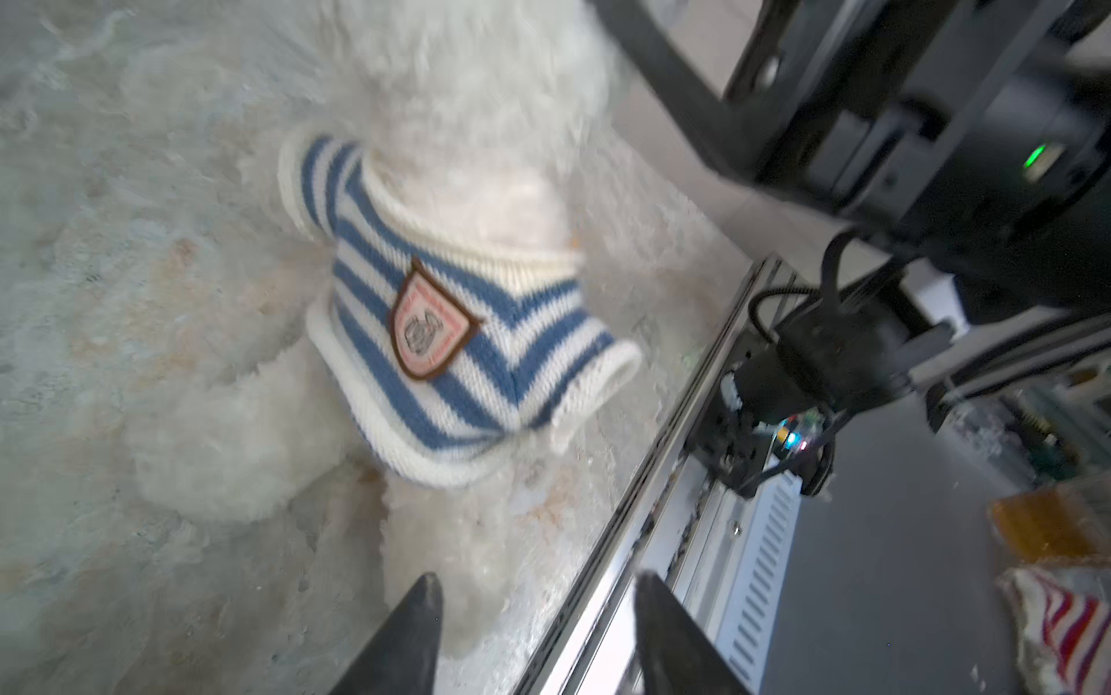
Is the shield-shaped badge narrow enough for a parallel gripper with a 5.4 centimeters stroke? Answer yes or no.
yes
In camera-relative terms, what left/right, up/down and forward/back movement carries the blue-and-white striped shirt at (x=450, y=361) to the position of the shield-shaped badge at (x=430, y=328)?
left by 0.7 centimeters / up by 1.1 centimeters / forward by 0.2 centimeters
